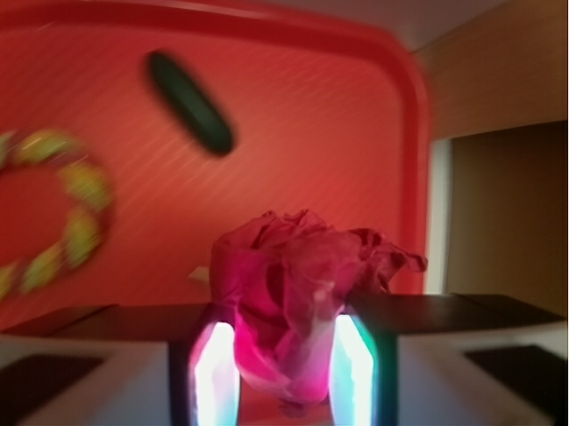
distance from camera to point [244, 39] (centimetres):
18.9
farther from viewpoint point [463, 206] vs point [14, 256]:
point [463, 206]
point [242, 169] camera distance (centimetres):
19.7
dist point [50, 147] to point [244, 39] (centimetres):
13.8
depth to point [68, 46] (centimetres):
16.0
